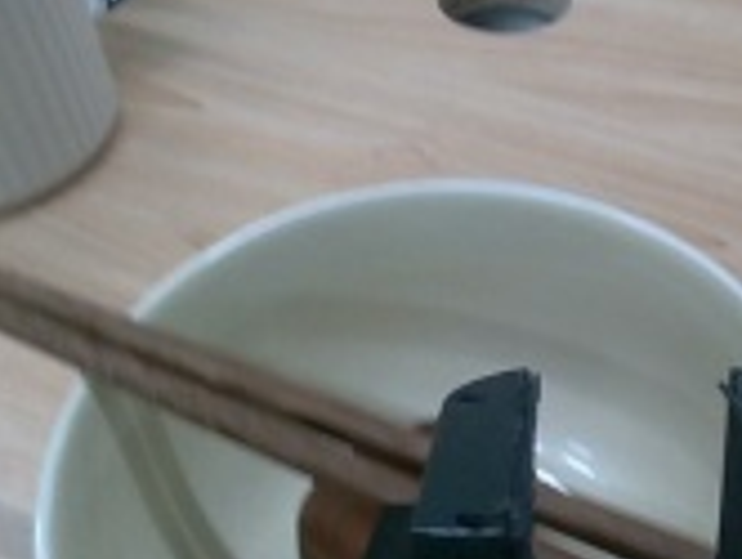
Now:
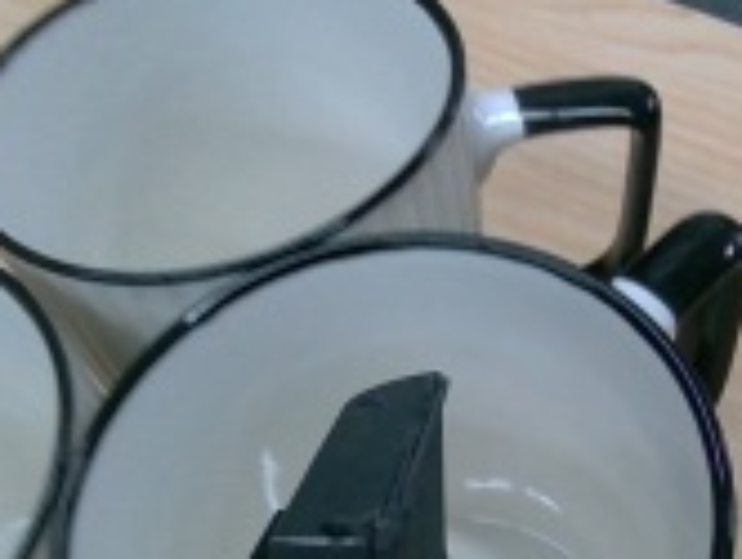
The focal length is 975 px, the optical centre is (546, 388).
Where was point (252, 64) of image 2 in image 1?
out of view
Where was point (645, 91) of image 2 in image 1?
out of view
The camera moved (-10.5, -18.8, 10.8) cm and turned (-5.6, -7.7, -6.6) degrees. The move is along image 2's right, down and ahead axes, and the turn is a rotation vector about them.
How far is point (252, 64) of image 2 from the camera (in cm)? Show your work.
Same point in image 1: out of view, so can't triangulate
Depth by eye ≈ 20.1 cm
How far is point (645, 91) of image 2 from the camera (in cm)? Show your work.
Same point in image 1: out of view, so can't triangulate
Depth by eye ≈ 18.8 cm
